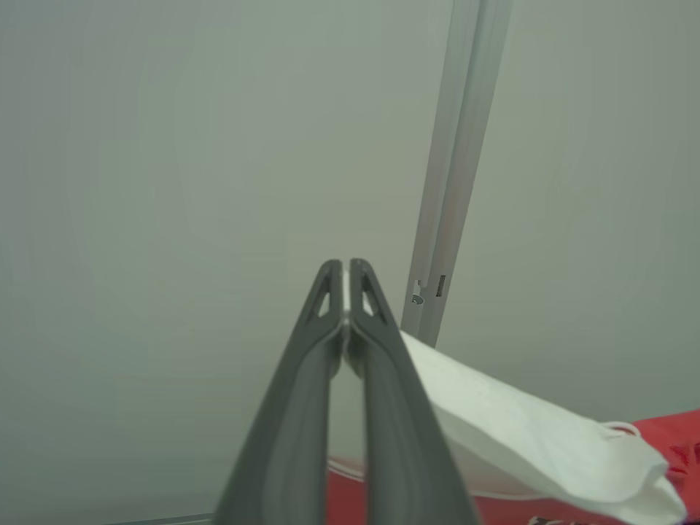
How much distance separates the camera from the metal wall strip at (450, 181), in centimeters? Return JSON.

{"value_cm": 43.3}

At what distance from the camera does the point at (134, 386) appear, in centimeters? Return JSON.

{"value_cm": 44.8}

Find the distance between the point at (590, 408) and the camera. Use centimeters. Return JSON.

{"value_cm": 64.9}

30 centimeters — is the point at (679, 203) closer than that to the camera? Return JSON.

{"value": false}

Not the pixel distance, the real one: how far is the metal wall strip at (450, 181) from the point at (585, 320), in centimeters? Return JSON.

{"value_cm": 33.5}

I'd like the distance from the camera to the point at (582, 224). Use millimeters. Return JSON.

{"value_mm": 500}

